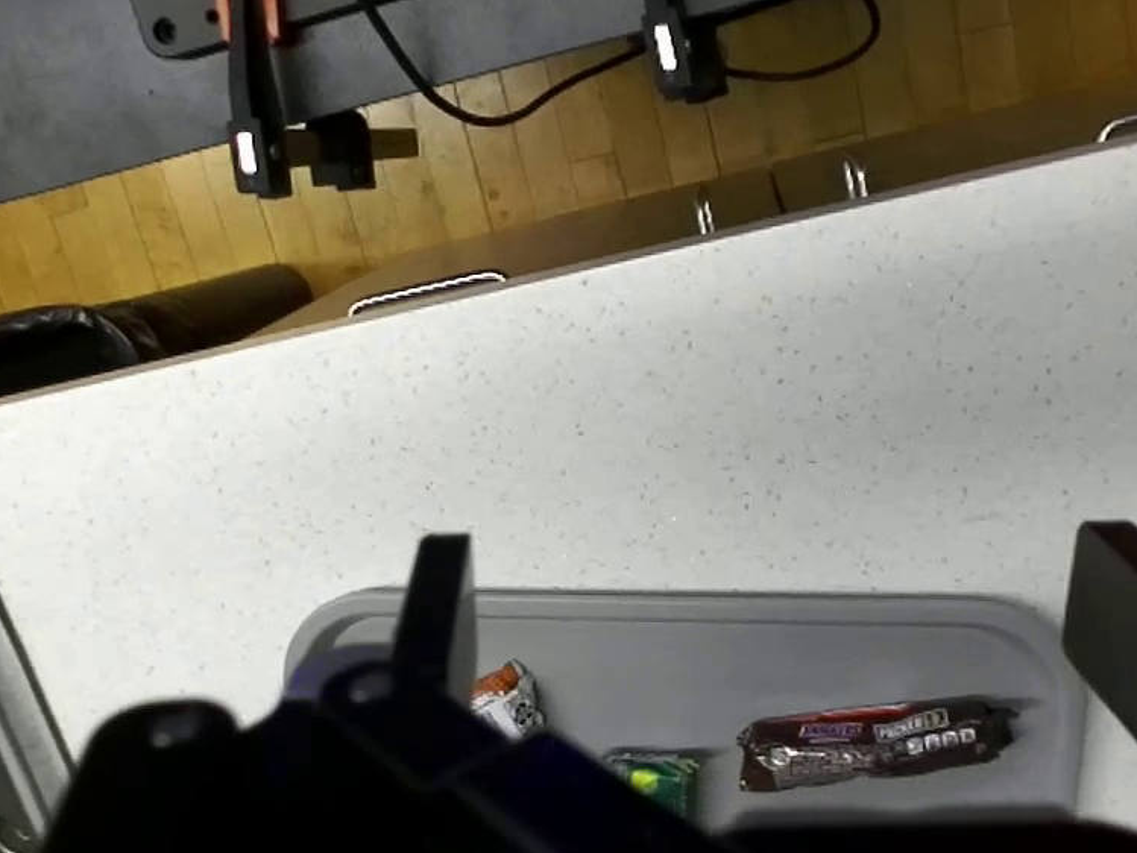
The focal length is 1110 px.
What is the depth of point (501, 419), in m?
0.56
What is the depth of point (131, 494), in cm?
60.7
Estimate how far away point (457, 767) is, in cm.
9.6
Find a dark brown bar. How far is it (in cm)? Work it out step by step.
Position in the image: (872, 742)
Edge pixels: (742, 758), (1012, 727)
Apparent size = sqrt((1012 - 742)**2 + (758 - 727)**2) = 272 px
True size ~ 13.4 cm
Depth = focal length * true size / apparent size = 1110 * 13.4 / 272 = 54.7 cm
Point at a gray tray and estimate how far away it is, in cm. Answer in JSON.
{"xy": [645, 656], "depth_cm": 58.8}
